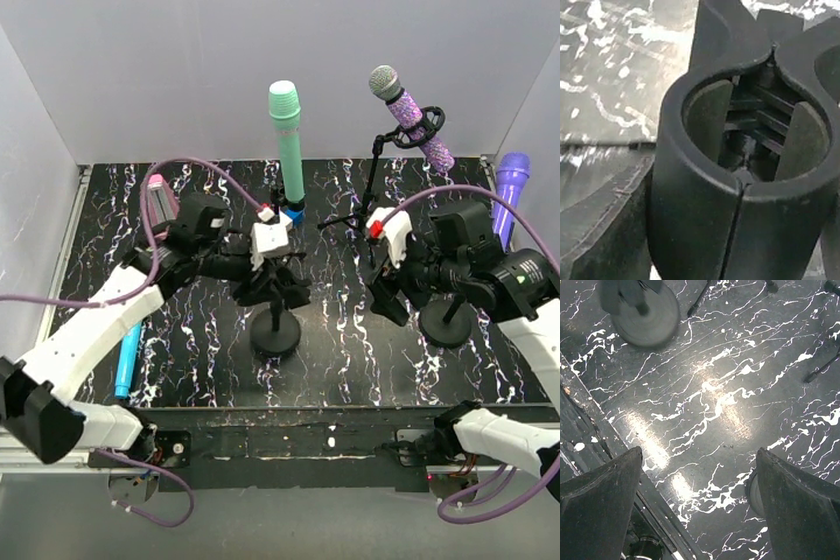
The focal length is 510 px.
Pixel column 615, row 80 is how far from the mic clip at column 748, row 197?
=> roughly 31.2 cm
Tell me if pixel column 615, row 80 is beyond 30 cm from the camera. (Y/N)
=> Y
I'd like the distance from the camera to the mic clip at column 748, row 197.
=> I'd estimate 9.9 cm.
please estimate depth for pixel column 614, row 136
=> The depth is 39.3 cm.
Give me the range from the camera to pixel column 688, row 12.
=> Close to 39.6 cm.
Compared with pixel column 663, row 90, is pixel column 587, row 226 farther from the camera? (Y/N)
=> N
